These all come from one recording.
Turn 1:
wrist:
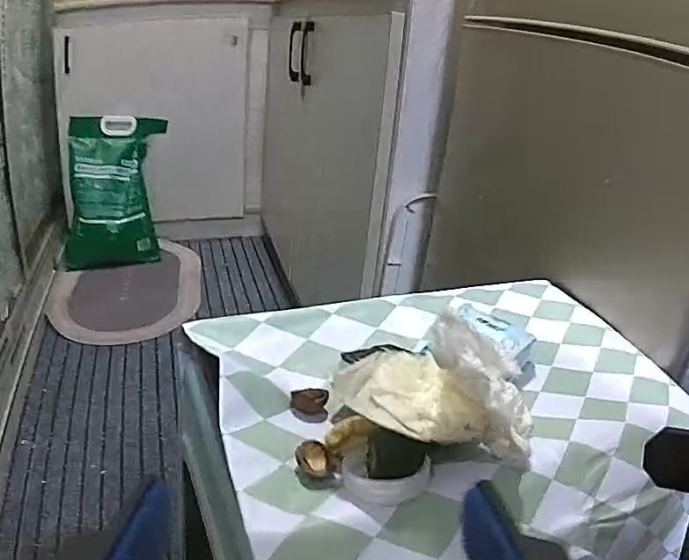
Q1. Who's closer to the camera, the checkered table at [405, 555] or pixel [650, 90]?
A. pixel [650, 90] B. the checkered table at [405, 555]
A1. B. the checkered table at [405, 555]

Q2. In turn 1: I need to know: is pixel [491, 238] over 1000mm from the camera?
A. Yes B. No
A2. B. No

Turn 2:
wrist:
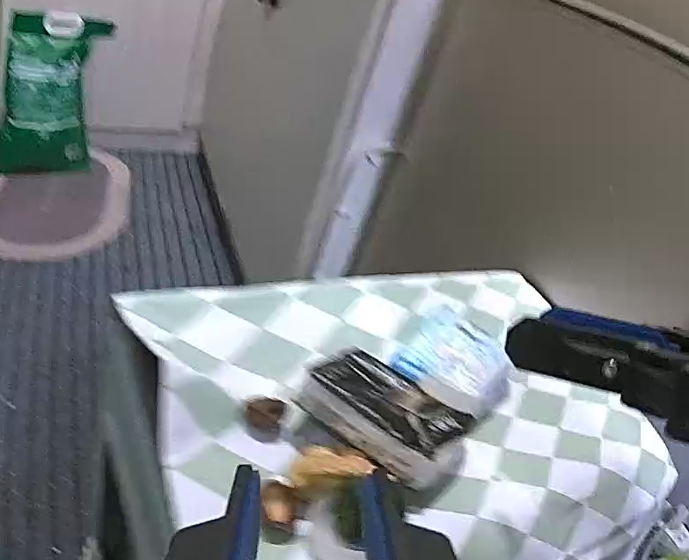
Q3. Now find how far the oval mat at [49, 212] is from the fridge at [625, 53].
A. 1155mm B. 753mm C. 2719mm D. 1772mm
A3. A. 1155mm

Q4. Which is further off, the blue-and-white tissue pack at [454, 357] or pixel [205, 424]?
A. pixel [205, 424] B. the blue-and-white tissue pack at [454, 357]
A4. B. the blue-and-white tissue pack at [454, 357]

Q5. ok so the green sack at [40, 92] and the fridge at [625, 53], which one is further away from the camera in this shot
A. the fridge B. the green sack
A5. B. the green sack

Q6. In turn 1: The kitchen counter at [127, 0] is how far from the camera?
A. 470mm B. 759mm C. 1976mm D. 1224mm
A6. D. 1224mm

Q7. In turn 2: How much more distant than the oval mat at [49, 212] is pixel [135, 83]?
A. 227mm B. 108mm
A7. A. 227mm

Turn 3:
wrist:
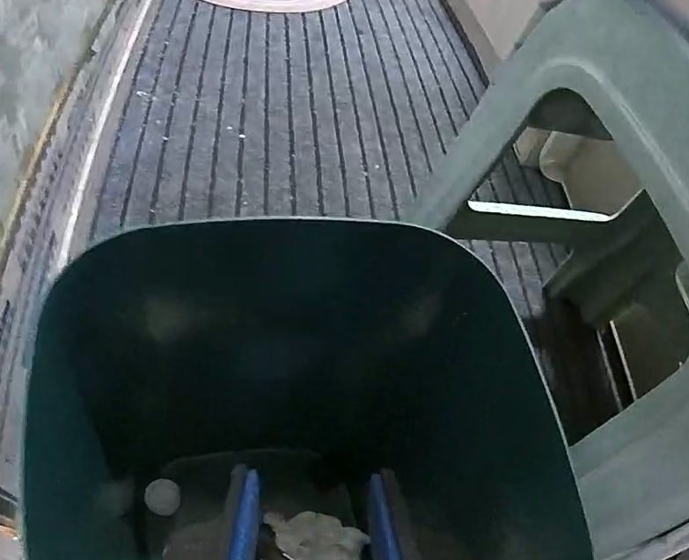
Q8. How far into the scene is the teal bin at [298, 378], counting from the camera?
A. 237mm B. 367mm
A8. B. 367mm

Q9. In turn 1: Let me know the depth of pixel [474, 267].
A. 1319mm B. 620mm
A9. B. 620mm

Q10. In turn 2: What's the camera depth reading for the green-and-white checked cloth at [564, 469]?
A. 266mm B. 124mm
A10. A. 266mm

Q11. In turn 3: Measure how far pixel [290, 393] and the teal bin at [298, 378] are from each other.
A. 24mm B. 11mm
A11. A. 24mm

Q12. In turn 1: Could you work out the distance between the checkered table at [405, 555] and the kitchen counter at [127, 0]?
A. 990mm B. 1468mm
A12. B. 1468mm

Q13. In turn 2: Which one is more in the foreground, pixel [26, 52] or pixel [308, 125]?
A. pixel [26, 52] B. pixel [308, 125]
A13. B. pixel [308, 125]

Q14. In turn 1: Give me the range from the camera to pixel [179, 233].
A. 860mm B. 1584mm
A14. B. 1584mm

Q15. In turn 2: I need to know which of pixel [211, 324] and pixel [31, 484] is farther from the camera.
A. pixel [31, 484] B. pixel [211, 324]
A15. A. pixel [31, 484]

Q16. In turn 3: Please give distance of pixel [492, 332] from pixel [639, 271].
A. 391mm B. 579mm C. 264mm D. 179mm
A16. A. 391mm

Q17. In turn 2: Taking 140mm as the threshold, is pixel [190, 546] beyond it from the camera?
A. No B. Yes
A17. A. No

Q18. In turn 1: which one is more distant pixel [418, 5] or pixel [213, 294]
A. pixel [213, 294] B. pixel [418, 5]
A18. A. pixel [213, 294]

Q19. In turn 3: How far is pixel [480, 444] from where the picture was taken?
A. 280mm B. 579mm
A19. A. 280mm

